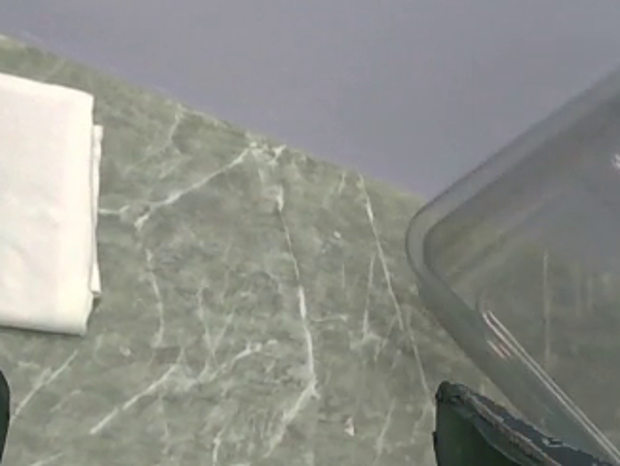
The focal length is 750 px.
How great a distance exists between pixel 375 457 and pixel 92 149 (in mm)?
317

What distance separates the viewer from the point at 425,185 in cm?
77.7

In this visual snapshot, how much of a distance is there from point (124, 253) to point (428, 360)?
0.272 m

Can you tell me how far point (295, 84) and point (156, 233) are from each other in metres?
0.202

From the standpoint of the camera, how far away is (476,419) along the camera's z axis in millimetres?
124

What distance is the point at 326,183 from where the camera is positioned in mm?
717

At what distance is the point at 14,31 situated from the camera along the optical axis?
2.052ft

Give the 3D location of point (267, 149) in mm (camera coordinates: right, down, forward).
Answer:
(-41, -77, 704)

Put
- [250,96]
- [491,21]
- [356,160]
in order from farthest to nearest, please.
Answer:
[356,160]
[250,96]
[491,21]

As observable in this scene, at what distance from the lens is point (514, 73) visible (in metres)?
0.684

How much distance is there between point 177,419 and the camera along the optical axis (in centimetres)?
48.0

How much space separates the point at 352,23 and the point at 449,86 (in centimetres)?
11.1

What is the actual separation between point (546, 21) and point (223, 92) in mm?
279

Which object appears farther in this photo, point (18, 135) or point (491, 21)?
point (491, 21)

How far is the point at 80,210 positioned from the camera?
20.56 inches

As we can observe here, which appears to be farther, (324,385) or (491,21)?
(491,21)

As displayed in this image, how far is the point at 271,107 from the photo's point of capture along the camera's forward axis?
0.698 m

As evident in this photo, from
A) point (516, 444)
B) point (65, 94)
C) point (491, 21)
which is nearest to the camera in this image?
point (516, 444)

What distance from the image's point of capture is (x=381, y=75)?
0.679 metres

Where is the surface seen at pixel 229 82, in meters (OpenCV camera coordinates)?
(-0.073, -0.133, 0.677)

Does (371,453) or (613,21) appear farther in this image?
(613,21)

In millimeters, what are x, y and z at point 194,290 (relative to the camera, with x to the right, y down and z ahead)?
(-87, 43, 554)

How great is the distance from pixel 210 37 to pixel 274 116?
3.93 inches
